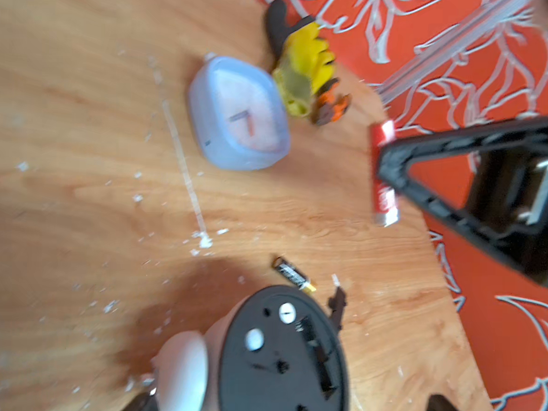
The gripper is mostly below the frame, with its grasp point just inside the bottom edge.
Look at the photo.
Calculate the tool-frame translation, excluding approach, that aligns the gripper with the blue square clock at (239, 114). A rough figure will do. left: 6 centimeters, up: 5 centimeters
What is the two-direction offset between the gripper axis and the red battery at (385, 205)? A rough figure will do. right: 4 centimeters, up: 3 centimeters
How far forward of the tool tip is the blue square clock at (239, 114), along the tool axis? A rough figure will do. approx. 24 centimeters
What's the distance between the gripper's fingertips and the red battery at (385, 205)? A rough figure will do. approx. 10 centimeters
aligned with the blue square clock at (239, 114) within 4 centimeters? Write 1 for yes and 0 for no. 0
